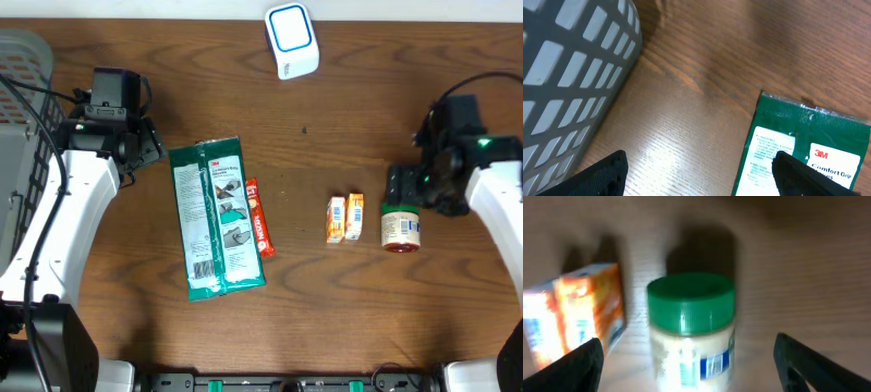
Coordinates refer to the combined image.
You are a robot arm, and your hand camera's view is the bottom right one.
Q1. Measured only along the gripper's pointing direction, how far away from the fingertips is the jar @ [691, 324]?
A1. Something like 1.1 inches.

